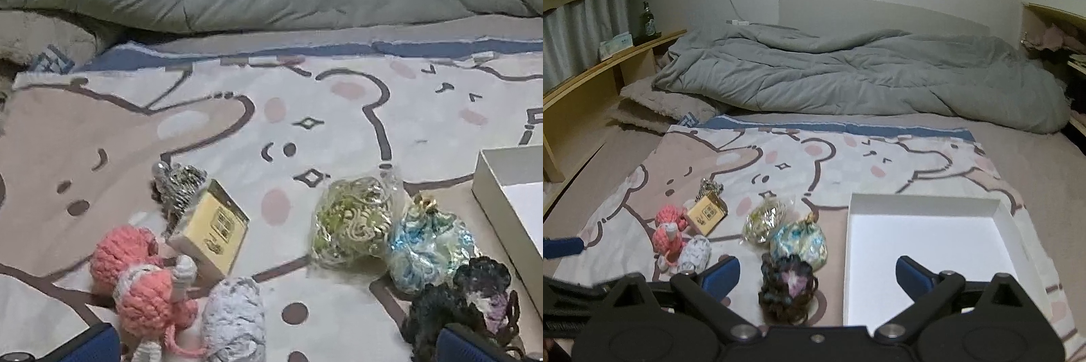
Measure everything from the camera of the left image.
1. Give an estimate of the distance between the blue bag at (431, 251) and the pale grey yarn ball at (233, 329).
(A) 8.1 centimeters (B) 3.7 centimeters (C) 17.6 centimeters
C
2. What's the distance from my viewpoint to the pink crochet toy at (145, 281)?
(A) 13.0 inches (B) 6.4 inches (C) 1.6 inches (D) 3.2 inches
A
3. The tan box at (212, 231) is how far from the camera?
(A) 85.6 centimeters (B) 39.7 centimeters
B
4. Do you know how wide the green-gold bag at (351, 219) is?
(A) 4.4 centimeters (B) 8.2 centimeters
B
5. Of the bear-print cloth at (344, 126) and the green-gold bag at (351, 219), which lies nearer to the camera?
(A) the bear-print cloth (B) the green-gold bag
B
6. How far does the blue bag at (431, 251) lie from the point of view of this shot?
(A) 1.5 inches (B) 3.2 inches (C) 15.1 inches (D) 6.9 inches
C
